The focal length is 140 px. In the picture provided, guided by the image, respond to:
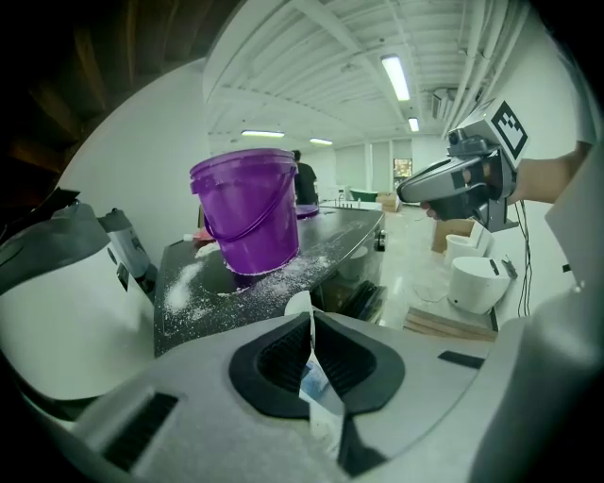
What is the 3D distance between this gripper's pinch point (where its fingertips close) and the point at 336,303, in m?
0.121

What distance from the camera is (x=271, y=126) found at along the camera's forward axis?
3.151 m

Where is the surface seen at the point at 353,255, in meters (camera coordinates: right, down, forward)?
(0.079, 0.023, 0.234)

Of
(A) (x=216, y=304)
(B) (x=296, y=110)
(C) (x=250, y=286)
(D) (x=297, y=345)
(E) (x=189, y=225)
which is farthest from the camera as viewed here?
(B) (x=296, y=110)

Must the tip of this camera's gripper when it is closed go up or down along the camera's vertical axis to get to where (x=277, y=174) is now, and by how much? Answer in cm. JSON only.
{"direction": "up", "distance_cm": 13.8}

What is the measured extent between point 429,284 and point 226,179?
7.126 feet

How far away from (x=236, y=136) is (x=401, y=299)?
194.34 inches

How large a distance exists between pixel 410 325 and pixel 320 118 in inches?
172.16

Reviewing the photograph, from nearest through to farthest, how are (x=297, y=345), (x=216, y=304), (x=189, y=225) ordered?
1. (x=297, y=345)
2. (x=216, y=304)
3. (x=189, y=225)

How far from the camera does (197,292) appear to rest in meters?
0.174

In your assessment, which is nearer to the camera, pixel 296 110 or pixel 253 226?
pixel 253 226

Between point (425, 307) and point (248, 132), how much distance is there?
4413 millimetres

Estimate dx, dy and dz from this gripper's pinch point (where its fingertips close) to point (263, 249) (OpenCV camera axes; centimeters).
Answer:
(-6.8, -4.2, 8.4)

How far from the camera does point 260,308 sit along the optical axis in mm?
144

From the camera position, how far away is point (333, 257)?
22.3 centimetres

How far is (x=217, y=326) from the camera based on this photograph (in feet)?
0.404

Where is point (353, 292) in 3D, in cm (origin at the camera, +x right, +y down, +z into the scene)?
(9.0, 10.0, 26.1)

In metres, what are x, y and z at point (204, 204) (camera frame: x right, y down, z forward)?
(-0.139, -0.051, 0.166)

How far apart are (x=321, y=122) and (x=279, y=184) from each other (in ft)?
14.283

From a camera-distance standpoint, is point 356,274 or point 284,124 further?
point 284,124

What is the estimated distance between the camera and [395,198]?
13.399ft

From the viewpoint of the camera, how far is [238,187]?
14.9 centimetres

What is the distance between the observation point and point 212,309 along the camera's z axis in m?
0.145

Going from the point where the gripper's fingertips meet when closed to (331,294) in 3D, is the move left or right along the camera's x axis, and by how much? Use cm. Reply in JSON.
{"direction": "right", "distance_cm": 2.8}

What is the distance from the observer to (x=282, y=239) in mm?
207

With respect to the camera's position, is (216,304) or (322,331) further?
(216,304)

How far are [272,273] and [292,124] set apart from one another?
4415 mm
